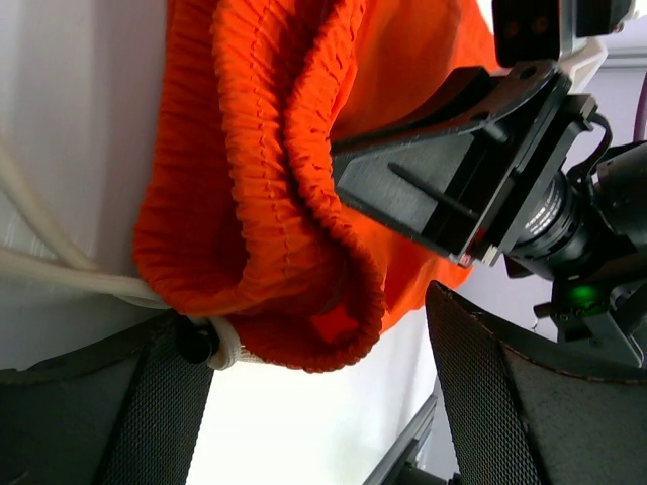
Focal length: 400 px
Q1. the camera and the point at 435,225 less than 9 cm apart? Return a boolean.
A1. false

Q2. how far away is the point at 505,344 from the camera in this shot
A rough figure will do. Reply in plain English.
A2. About 9 cm from the camera.

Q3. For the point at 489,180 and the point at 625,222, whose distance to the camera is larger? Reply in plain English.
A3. The point at 625,222 sits farther back.

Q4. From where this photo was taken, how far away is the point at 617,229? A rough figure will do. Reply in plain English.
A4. 22 cm, roughly.

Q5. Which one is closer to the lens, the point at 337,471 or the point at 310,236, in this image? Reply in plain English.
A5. Looks like the point at 310,236.

